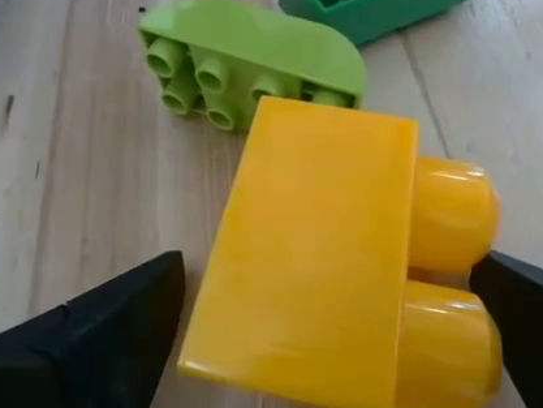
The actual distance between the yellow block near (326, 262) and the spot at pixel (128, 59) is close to 11.3 cm.
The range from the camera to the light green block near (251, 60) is 10.7 cm.
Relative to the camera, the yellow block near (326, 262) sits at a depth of 8.0 cm.
